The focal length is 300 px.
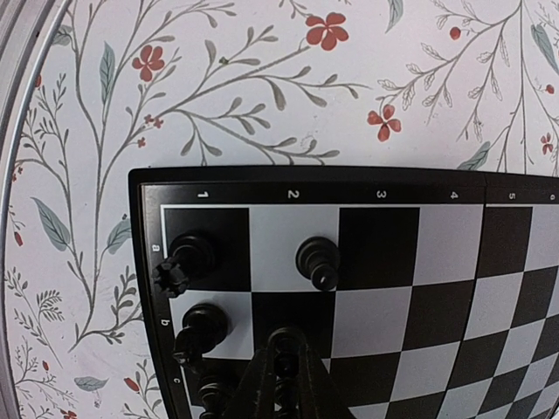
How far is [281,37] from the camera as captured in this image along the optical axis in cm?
11.0

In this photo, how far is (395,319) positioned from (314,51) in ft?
0.38

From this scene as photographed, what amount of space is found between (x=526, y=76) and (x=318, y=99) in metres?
0.12

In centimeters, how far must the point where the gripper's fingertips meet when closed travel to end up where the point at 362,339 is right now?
3.6

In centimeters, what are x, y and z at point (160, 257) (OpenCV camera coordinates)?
(-4.6, 1.9, 10.5)

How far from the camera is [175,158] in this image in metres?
0.12

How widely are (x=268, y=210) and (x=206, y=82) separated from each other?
0.194ft

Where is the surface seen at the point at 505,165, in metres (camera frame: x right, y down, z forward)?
(0.110, -0.021, 0.117)

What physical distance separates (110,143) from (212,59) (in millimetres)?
58

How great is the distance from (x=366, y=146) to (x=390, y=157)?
0.46 inches

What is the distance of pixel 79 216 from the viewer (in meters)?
0.12

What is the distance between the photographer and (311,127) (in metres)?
0.12

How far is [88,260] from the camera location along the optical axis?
0.12 m

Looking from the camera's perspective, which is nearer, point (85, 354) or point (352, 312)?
point (352, 312)

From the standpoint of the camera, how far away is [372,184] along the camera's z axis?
0.10 metres

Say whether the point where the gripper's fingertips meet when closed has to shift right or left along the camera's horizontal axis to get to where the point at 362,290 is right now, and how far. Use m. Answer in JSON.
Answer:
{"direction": "right", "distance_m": 0.029}

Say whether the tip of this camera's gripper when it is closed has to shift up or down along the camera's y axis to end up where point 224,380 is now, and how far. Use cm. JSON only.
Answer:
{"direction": "down", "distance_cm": 2.1}

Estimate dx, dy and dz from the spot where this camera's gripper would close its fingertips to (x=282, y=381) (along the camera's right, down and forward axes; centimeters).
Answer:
(-0.1, -0.3, -1.8)

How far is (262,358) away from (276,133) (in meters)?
0.08

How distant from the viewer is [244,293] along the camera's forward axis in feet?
0.35

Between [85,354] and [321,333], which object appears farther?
[85,354]

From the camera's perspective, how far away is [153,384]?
0.13 m

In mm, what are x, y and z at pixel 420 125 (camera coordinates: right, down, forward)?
(60, -35, 115)

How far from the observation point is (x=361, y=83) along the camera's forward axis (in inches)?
4.43
